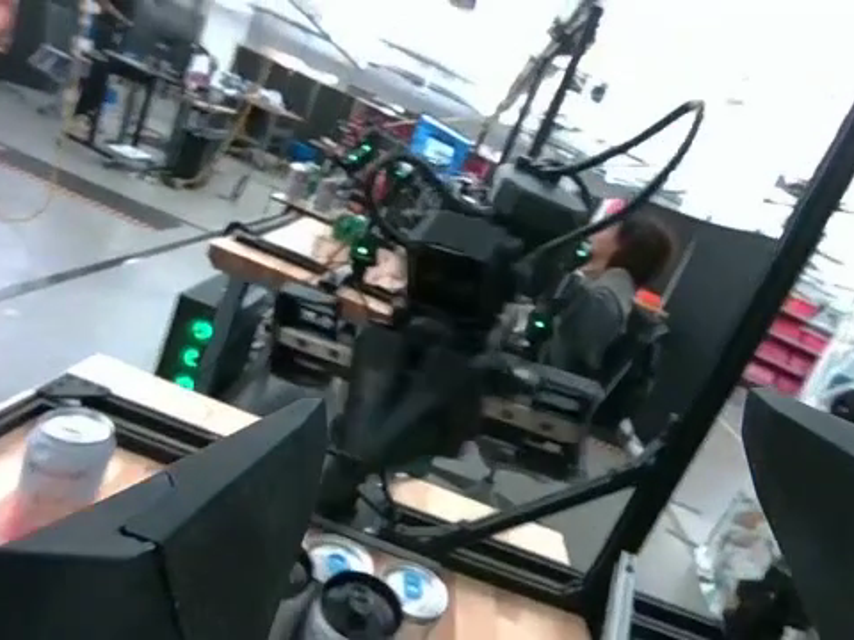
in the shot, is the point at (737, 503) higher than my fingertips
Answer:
no
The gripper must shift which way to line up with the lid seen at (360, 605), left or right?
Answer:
left
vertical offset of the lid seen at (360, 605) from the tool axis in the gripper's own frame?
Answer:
down: 0.226 metres
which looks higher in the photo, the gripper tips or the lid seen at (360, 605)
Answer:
the gripper tips
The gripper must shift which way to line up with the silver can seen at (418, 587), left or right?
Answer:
left
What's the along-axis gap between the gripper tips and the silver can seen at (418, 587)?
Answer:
0.230 metres
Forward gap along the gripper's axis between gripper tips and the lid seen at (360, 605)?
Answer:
0.175 metres
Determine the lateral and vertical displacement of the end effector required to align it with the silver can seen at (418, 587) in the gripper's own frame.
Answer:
left: 0.047 metres / down: 0.266 metres
